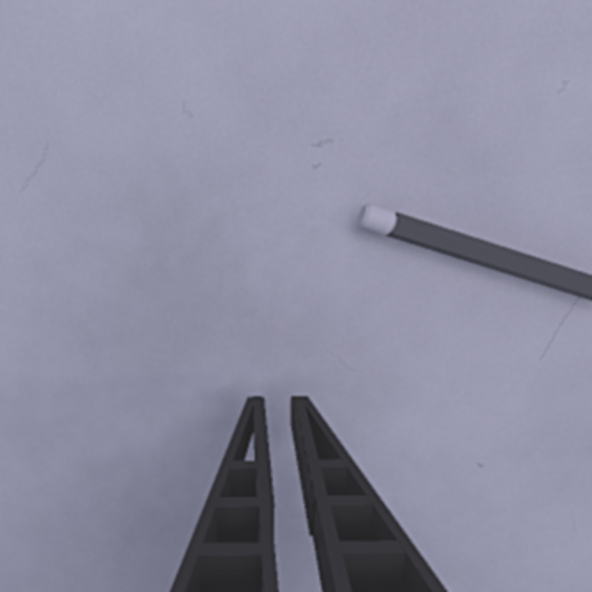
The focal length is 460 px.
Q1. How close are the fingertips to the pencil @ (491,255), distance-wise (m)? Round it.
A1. 0.07 metres

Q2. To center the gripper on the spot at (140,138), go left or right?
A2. Left

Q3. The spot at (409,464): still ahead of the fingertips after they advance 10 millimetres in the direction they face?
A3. Yes

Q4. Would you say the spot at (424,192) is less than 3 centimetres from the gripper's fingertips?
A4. No

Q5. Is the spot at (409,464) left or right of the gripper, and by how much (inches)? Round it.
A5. Right by 2 inches

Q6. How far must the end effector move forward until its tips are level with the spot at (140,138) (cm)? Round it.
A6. 2 centimetres

